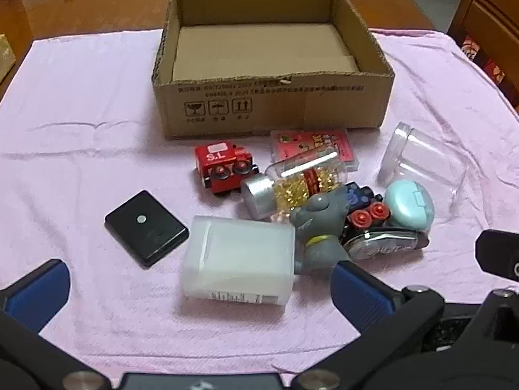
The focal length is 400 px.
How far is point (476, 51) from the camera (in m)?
0.622
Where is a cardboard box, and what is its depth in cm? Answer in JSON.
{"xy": [254, 60], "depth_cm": 51.2}
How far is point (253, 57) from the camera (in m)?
0.518
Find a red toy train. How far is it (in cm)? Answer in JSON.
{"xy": [225, 164], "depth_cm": 37.5}
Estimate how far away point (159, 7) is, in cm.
67.0
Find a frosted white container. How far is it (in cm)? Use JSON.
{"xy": [233, 259], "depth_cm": 29.3}
